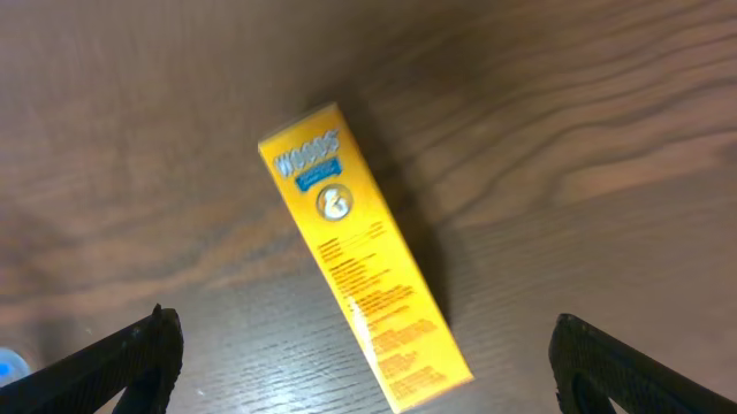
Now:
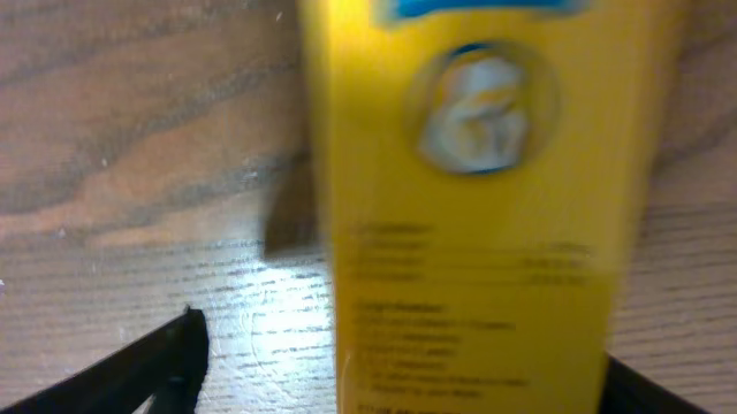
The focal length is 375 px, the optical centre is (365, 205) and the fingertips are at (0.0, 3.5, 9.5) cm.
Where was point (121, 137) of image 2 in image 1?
[219, 230]
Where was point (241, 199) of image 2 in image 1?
[282, 252]
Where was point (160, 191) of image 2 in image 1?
[241, 254]
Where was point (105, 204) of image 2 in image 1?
[212, 265]
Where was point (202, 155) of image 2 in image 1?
[260, 234]
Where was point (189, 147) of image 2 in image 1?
[254, 230]
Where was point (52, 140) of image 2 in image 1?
[183, 238]
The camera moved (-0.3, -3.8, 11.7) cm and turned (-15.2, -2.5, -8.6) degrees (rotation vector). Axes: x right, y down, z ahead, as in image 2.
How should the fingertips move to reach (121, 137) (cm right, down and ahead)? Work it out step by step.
In image 1: (219, 230)
Lens distortion: small
With the camera's turn undone = (219, 230) rotated by (15.2, 2.5, 8.6) degrees = (240, 109)
Parallax in x = 240 - 121 = 119 px
Pixels from centre = 240 - 365 = -125 px
Depth = (focal length × move right - pixels from centre × move ahead) / parallax = (375 × (-0.3) - (-125) × 11.7) / 119 = (-112.5 - (-1462.5)) / 119 = 1350 / 119 = 11.3 cm
Right of the camera = (x - centre x) × depth / focal length = (121 - 365) × 11.3 / 375 = -7.4 cm
Down from the camera = (y - centre y) × depth / focal length = (137 - 205) × 11.3 / 375 = -2.0 cm
From the fingertips = (right, down, depth) - fingertips = (-7.4, -2.0, 11.3) - (0.0, 3.5, 9.5) = (-7.4, -5.5, 1.8) cm
Between the fingers? no
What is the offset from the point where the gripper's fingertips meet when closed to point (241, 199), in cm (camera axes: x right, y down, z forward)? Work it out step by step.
In image 1: (282, 252)
Lens distortion: small
With the camera's turn undone = (282, 252) rotated by (15.2, 2.5, 8.6) degrees = (300, 141)
Parallax in x = 300 - 241 = 59 px
Pixels from centre = 300 - 365 = -65 px
Depth = (focal length × move right - pixels from centre × move ahead) / parallax = (375 × (-0.3) - (-65) × 11.7) / 59 = (-112.5 - (-760.5)) / 59 = 648 / 59 = 11.0 cm
Right of the camera = (x - centre x) × depth / focal length = (241 - 365) × 11.0 / 375 = -3.6 cm
Down from the camera = (y - centre y) × depth / focal length = (199 - 205) × 11.0 / 375 = -0.2 cm
From the fingertips = (right, down, depth) - fingertips = (-3.6, -0.2, 11.0) - (0.0, 3.5, 9.5) = (-3.6, -3.7, 1.5) cm
Between the fingers? no
